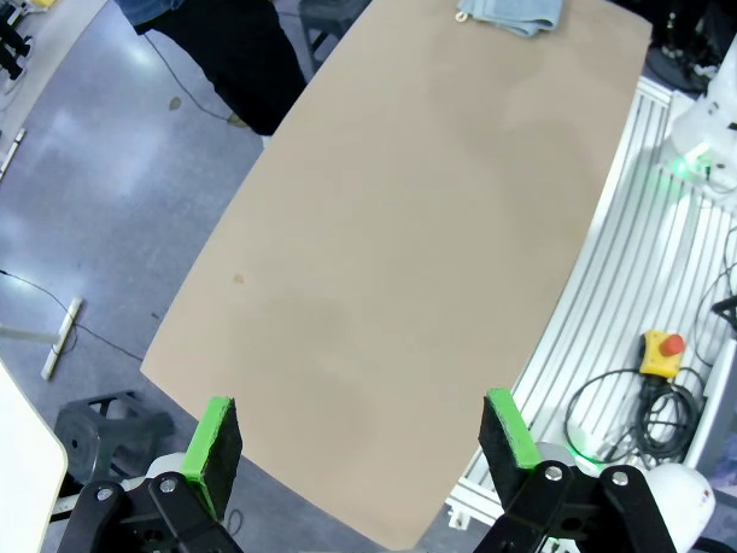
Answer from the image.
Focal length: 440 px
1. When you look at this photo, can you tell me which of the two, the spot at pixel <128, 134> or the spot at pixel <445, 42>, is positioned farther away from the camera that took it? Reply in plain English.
The spot at pixel <128, 134>.
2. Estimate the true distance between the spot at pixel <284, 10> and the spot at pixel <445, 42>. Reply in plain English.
Roughly 169.0 cm.
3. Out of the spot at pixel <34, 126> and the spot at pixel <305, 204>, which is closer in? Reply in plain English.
It looks like the spot at pixel <305, 204> is nearer.
